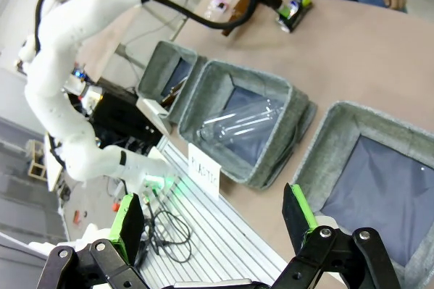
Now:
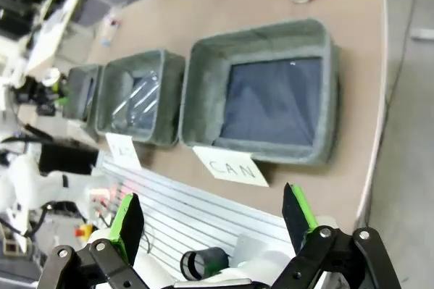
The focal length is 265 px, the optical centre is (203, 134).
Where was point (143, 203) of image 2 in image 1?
[198, 210]
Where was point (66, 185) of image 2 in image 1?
[122, 163]
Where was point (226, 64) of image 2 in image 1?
[355, 132]
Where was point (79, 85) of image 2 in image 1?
[165, 61]
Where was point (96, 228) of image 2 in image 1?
hidden
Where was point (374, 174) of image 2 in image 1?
hidden
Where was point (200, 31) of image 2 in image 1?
[331, 69]
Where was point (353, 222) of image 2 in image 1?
out of view
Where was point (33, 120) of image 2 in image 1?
[100, 67]
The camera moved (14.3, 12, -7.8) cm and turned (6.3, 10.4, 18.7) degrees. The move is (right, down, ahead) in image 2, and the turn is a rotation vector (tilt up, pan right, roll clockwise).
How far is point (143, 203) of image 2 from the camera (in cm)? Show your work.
In image 1: (198, 210)
Lens distortion: small
Corrected for the turn = (198, 210) rotated by (-6.3, -10.4, -18.7) degrees = (180, 249)
Parallax in y = 249 - 203 = 46 px
Pixels from centre = 249 - 134 = 115 px
Depth = (focal length × move down - pixels from centre × move ahead) / parallax = (265 × 12 - 115 × (-7.8)) / 46 = (3180 - (-897)) / 46 = 4077 / 46 = 88.6 cm
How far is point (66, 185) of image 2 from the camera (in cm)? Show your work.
In image 1: (122, 163)
Lens distortion: too large to triangulate
Estimated depth ≈ 92.5 cm
